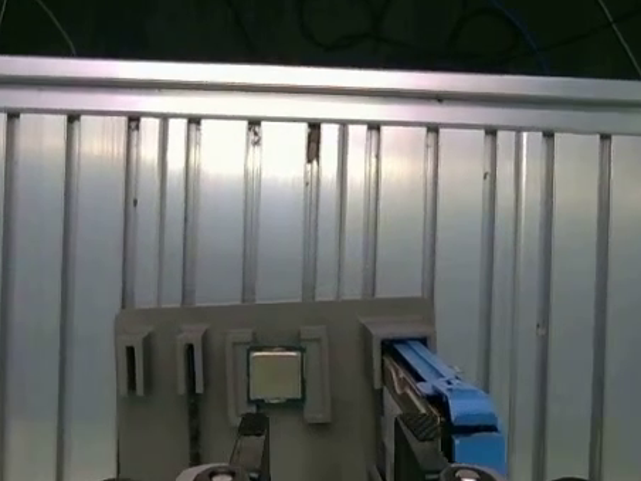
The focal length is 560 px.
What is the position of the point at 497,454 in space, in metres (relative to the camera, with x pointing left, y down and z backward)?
(-0.068, 0.082, -0.221)

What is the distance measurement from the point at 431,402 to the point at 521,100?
235 millimetres

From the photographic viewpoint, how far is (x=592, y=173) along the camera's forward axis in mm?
388

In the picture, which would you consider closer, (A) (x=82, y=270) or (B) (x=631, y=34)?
(A) (x=82, y=270)

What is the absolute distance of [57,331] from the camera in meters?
0.363

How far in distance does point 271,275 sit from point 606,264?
23.1 cm

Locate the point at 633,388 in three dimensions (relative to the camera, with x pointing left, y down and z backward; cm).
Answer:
(-21.4, 10.1, -39.4)

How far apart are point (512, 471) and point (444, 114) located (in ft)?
0.808

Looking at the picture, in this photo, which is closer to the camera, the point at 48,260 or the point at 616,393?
the point at 48,260

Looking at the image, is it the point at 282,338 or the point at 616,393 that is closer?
the point at 282,338

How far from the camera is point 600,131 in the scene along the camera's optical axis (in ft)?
1.264

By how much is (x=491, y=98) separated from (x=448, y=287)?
0.132 metres

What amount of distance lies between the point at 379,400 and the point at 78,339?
199 millimetres

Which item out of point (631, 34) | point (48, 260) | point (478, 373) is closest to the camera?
point (48, 260)

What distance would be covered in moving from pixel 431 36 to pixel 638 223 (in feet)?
3.047

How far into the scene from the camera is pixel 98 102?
362 mm

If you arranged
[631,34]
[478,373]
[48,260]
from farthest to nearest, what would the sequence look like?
[631,34], [478,373], [48,260]

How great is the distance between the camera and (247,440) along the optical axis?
0.461 ft

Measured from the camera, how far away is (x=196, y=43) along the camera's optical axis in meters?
1.178

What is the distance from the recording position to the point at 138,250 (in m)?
0.368

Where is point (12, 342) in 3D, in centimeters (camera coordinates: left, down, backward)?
(20.3, 6.7, -36.2)

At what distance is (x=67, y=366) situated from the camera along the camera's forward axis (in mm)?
367

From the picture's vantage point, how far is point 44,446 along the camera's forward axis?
1.196ft
